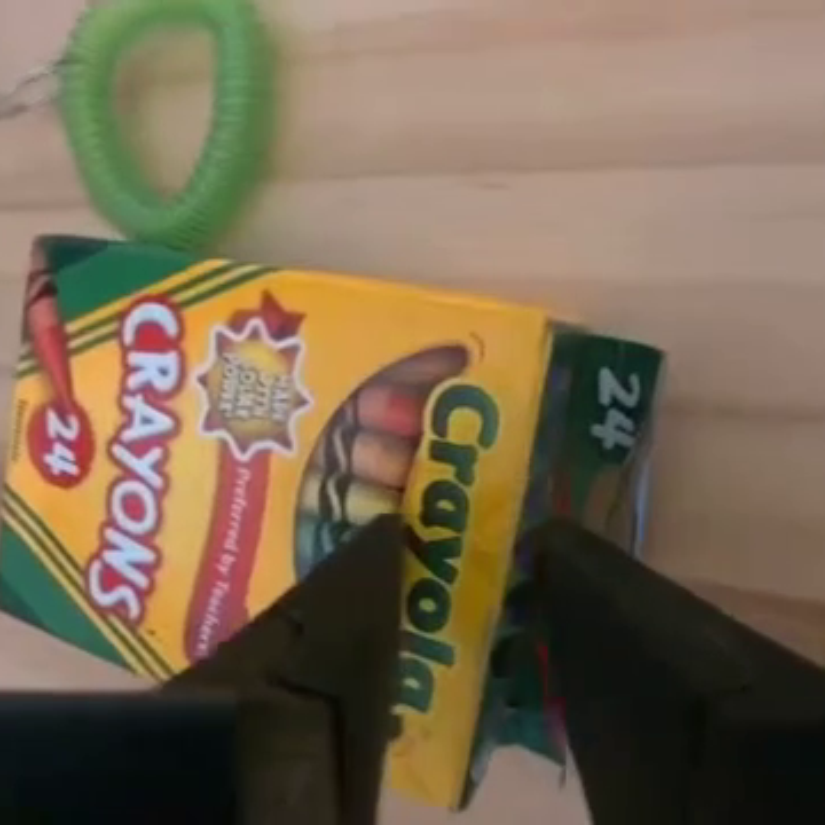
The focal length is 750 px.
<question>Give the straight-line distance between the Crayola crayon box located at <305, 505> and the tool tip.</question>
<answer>2.7 cm</answer>
